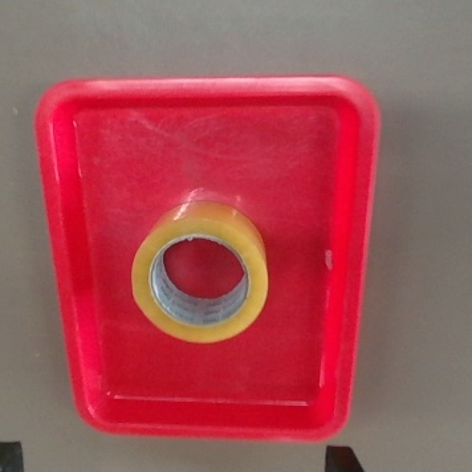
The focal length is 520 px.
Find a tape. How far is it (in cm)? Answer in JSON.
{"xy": [190, 318], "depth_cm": 44.5}
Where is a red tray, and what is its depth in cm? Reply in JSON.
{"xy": [276, 146], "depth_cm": 42.4}
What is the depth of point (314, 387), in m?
0.509
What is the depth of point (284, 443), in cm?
54.0
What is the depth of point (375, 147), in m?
0.398
